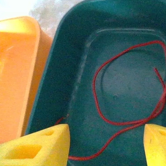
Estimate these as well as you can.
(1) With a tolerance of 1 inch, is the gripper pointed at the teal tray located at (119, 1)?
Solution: no
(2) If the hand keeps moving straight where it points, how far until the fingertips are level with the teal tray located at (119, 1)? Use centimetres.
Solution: 17.2 centimetres
